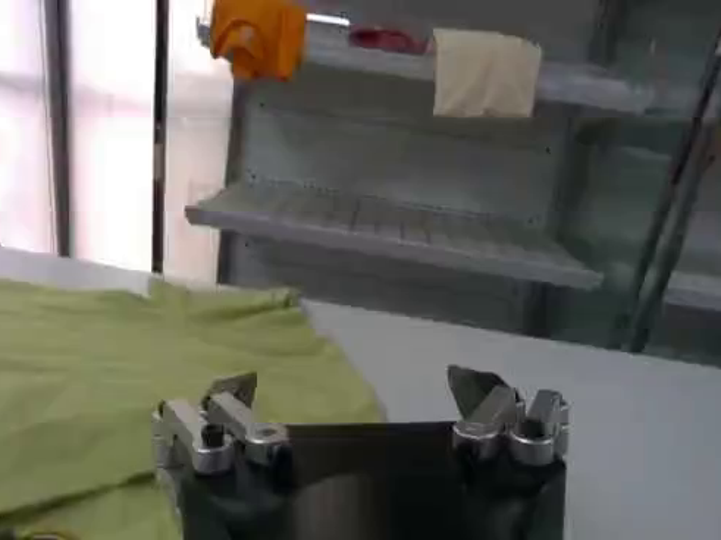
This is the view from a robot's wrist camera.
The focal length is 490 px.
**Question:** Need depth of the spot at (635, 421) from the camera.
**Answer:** In camera coordinates, the spot at (635, 421) has a depth of 15.3 in.

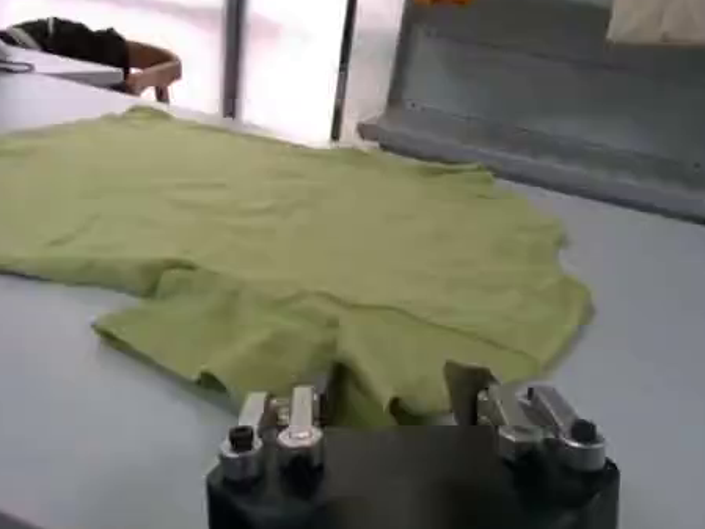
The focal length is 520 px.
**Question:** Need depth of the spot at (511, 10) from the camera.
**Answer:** In camera coordinates, the spot at (511, 10) has a depth of 53.7 in.

